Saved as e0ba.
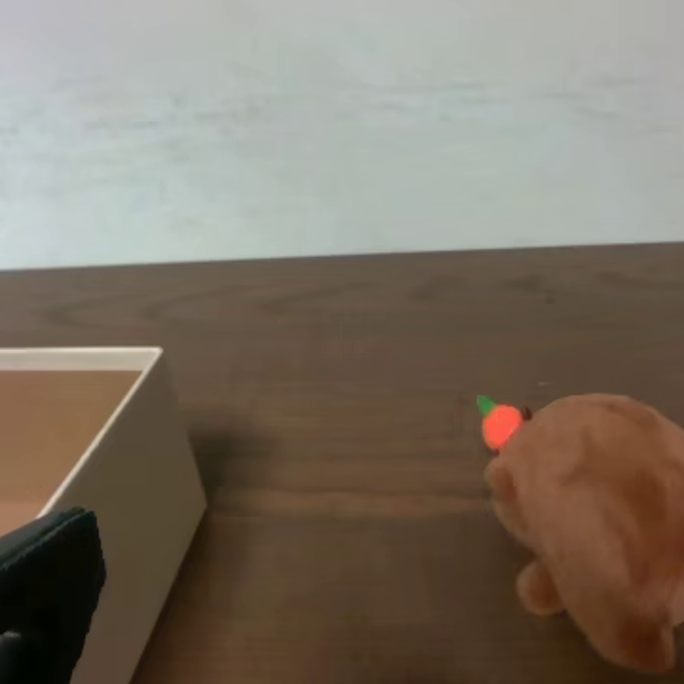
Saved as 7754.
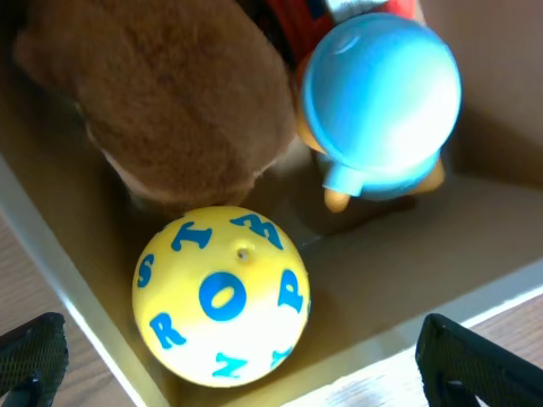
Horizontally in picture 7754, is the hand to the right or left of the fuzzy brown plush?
right
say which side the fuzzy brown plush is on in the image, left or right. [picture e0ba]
right
